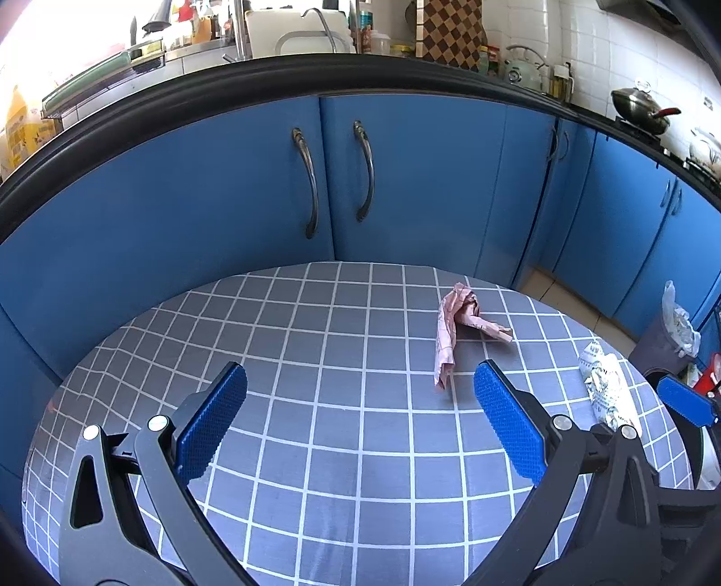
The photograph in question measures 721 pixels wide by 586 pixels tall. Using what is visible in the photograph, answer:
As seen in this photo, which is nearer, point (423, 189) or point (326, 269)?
point (326, 269)

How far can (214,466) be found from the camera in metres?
0.114

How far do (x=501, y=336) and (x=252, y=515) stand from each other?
173 millimetres

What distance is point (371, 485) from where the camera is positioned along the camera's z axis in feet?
0.367

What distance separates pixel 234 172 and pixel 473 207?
1.341 feet

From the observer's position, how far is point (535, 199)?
665 mm

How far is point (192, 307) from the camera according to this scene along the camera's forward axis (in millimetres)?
203

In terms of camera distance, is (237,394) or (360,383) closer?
(237,394)

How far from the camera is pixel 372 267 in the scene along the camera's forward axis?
0.233m

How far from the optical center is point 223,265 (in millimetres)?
237

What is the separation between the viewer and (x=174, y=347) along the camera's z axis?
0.570 ft

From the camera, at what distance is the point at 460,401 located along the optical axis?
14.4 cm

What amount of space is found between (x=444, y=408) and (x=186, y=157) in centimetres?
24.8

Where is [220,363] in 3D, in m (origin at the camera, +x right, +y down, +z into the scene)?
(-0.094, 0.049, 0.166)

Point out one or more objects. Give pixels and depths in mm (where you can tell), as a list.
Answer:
- crumpled pink paper (452, 323): 159 mm
- blue-grey checked cloth (315, 361): 168 mm
- silver blister pack (608, 390)

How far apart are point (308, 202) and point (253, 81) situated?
0.130m

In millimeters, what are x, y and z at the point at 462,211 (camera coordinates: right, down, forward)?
(176, -135, 442)

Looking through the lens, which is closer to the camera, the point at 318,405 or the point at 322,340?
the point at 318,405
